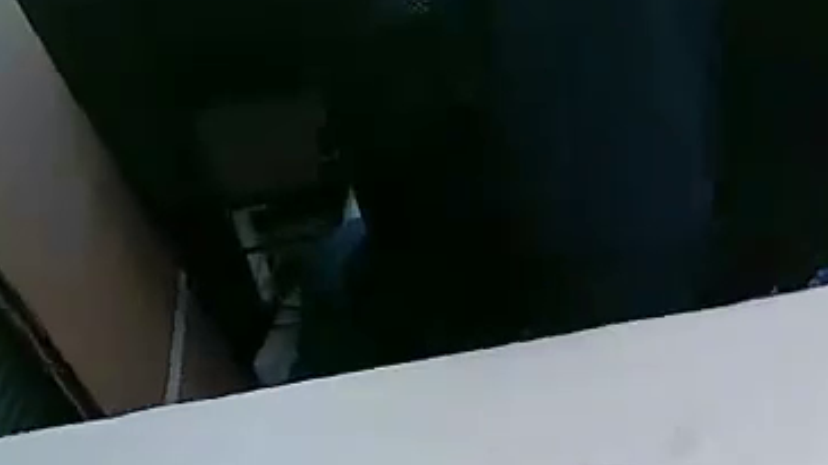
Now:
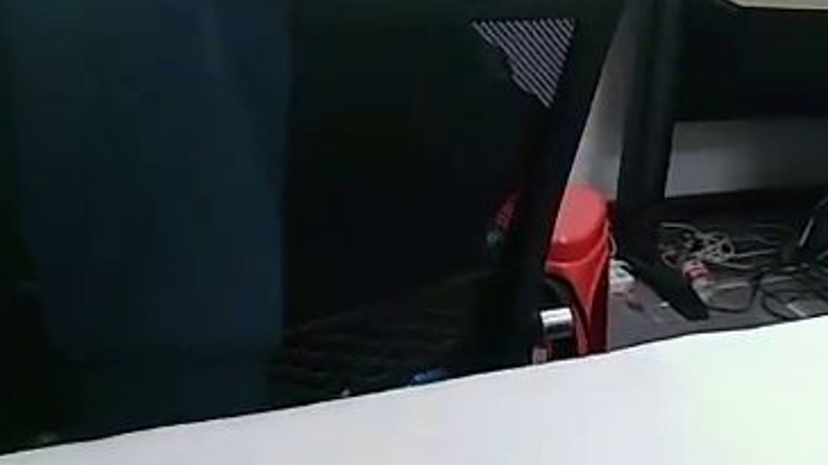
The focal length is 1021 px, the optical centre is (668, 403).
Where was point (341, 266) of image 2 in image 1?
[754, 165]
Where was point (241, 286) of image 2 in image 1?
[669, 190]
